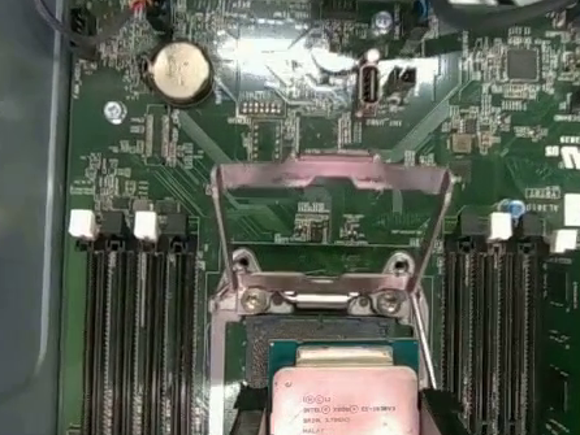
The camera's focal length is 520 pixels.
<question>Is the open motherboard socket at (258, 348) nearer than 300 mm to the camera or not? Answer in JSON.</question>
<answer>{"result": true}</answer>
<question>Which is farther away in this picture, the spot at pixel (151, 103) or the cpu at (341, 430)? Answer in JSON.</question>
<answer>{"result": "spot at pixel (151, 103)"}</answer>
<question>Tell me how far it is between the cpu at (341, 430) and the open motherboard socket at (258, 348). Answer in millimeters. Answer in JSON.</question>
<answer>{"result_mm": 42}</answer>
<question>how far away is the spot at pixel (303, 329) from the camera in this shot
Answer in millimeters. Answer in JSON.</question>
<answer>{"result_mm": 177}</answer>
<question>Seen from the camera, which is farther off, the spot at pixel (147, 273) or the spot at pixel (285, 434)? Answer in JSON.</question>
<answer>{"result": "spot at pixel (147, 273)"}</answer>
